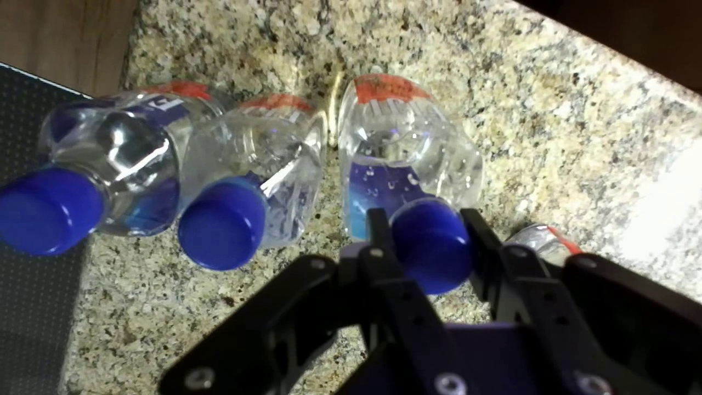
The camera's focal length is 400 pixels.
Of the spot at pixel (154, 156) and the spot at pixel (27, 78), nearest the camera position is the spot at pixel (154, 156).
The counter at (548, 109) has a depth from the camera of 31.3 cm.
Seen from the camera, the neighbour bottle at (257, 170) lies at a depth of 17.3 cm.
